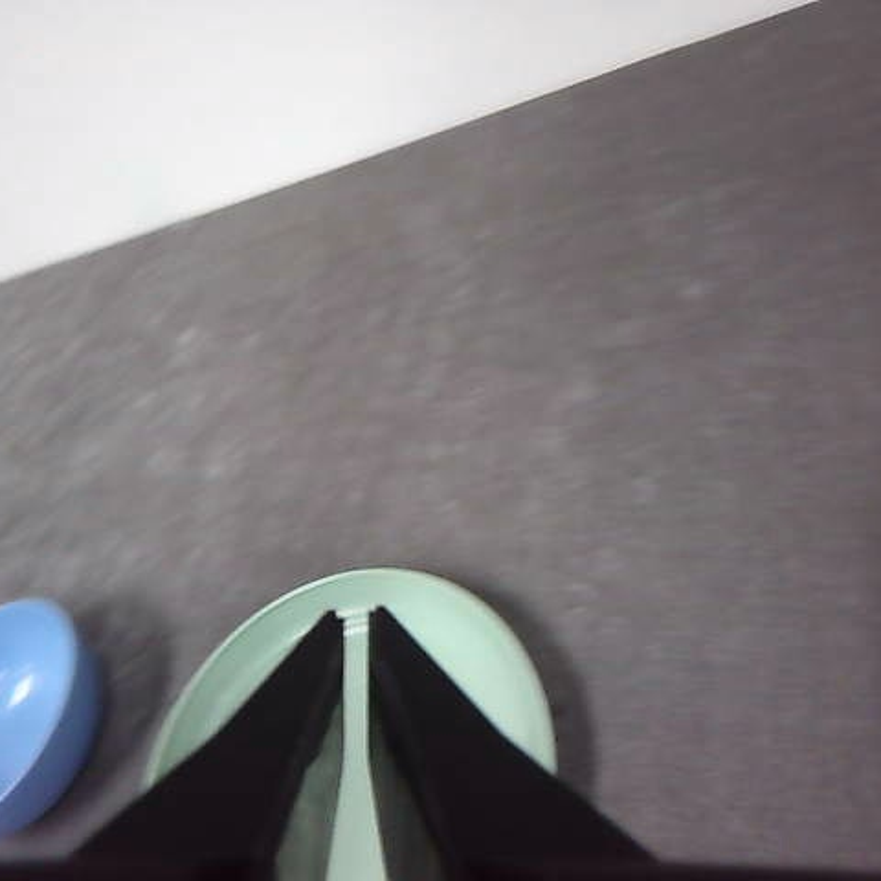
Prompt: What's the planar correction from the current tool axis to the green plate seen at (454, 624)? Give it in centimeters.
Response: right 4.7, down 14.8

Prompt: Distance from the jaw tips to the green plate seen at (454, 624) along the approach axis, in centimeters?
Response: 22.2

